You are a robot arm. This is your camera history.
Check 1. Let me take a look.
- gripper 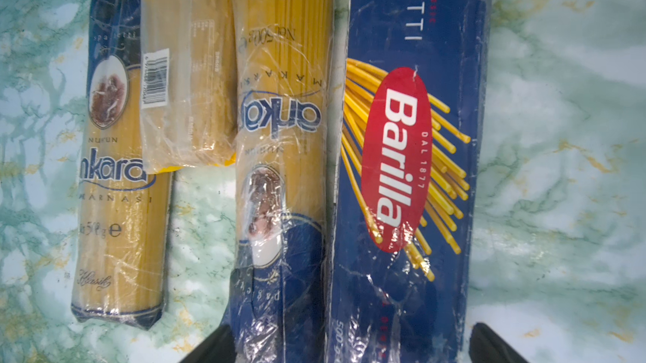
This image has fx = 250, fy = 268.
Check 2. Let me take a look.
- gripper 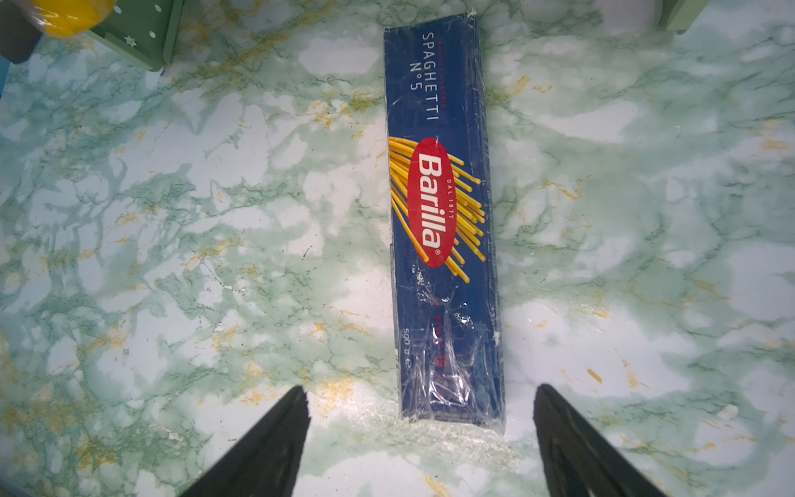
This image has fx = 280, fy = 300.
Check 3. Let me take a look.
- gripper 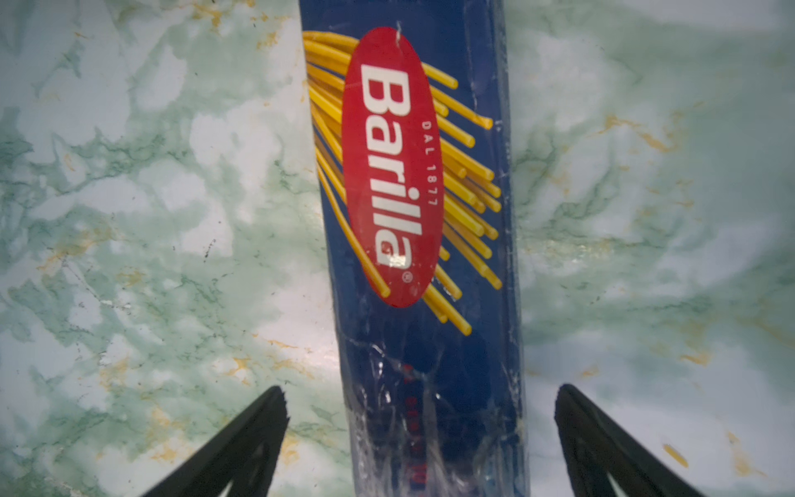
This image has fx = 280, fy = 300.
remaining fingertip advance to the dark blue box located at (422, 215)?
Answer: About 2.1 centimetres along the axis.
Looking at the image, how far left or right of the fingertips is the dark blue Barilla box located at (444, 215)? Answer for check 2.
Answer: Something like 1.8 centimetres right.
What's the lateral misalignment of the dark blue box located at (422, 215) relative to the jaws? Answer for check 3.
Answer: 0.2 centimetres right.
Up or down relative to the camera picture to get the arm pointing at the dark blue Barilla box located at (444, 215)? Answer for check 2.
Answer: It has to go up to point at the dark blue Barilla box located at (444, 215).
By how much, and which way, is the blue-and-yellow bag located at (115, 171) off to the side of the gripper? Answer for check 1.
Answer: Maybe 18.0 centimetres left.
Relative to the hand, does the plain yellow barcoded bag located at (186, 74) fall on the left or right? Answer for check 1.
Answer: Left for the plain yellow barcoded bag located at (186, 74).
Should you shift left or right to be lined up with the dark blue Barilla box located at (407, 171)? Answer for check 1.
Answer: It's right for the dark blue Barilla box located at (407, 171).
